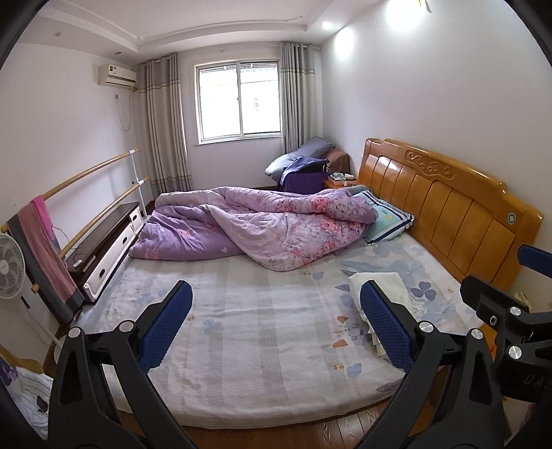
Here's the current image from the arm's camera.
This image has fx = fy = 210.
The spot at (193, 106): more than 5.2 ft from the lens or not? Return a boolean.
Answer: true
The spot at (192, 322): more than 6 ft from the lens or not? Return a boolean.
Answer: false
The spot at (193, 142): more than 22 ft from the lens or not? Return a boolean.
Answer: false
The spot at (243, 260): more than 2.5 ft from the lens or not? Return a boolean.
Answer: true
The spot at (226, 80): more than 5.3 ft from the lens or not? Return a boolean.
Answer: true
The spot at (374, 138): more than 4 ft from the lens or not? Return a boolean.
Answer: true
